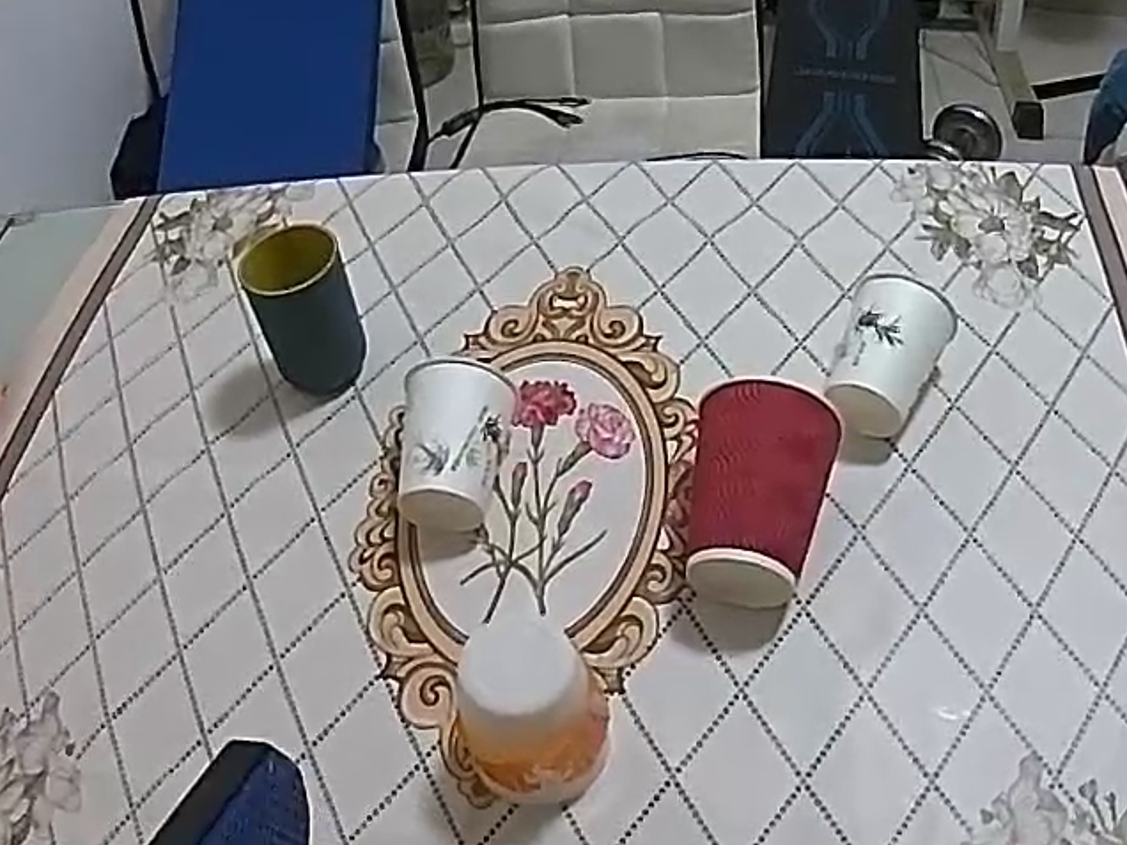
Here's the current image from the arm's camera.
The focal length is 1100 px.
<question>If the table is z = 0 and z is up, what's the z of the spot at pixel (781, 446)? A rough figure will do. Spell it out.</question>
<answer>Seven centimetres</answer>
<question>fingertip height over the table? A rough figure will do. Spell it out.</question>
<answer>Forty-two centimetres</answer>
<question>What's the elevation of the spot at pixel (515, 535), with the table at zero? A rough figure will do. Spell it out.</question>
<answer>Zero centimetres</answer>
